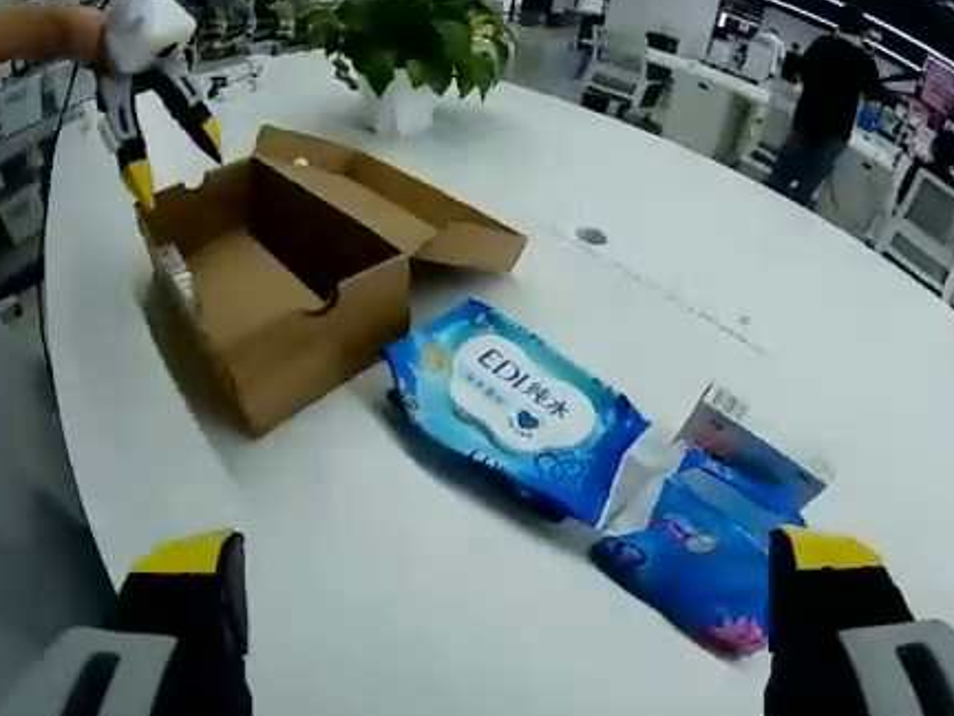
**Versus the box located at (299, 237), is the long white barcoded carton located at (721, 425) further right or further left in the image?**
right

**In image coordinates, is the long white barcoded carton located at (721, 425) located right or left of the blue tissue pack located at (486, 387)?**
right

**Answer up or down. In the frame, which way is the box located at (299, 237) from the long white barcoded carton located at (721, 425)?**
up

**Assuming the blue tissue pack stays put, should the box located at (299, 237) be carried down or up in the picture to reach it?**
down

**to bring the box located at (299, 237) to the long white barcoded carton located at (721, 425), closer to camera or farther from camera?**
closer

